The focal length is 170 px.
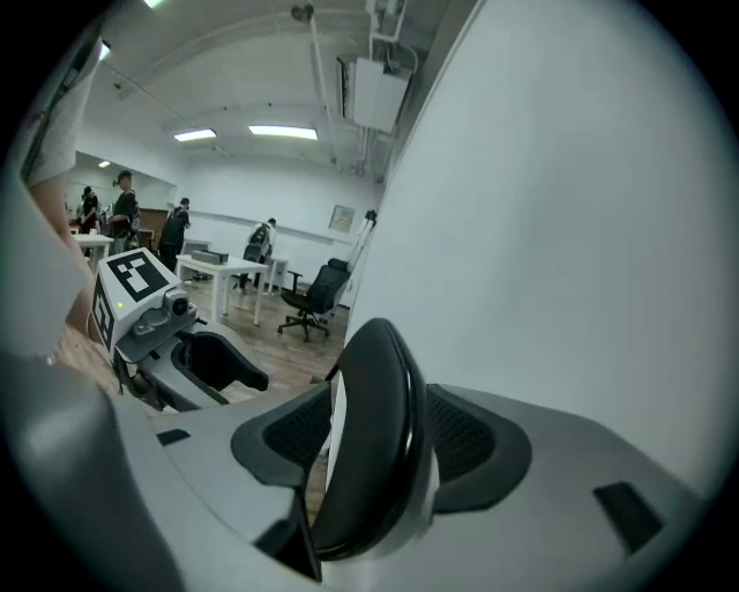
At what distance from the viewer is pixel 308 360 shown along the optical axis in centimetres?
178.6

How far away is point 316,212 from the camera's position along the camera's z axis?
3761 millimetres

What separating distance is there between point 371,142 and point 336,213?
1741 mm

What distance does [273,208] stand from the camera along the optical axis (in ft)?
11.974

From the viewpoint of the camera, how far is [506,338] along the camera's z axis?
0.375ft

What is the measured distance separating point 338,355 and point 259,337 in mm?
1031

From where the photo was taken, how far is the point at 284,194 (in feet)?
11.796

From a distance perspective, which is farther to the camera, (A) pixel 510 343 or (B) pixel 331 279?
(B) pixel 331 279

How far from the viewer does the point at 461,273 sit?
0.201m

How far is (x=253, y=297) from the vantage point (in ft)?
10.085

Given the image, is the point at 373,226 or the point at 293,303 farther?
the point at 373,226

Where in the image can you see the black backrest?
[375, 371]

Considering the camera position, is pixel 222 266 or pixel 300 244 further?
pixel 300 244

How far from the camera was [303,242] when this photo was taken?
3.908m

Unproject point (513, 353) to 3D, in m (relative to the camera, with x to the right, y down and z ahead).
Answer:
(0.102, 0.041, 0.104)

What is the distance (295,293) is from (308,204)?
102.08 inches

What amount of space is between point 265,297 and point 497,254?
3.952 meters

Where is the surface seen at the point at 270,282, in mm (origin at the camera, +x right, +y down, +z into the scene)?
(-2318, -329, 3574)
